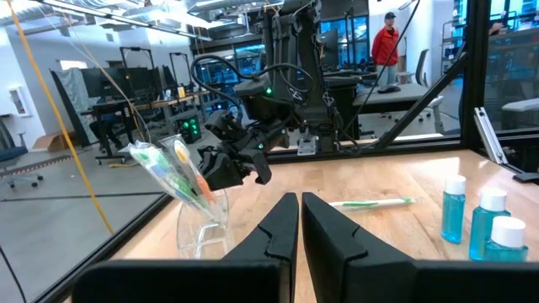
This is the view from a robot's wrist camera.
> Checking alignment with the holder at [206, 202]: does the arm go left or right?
left
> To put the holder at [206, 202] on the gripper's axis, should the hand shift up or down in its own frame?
down
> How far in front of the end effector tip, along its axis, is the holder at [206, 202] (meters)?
about 0.24 m
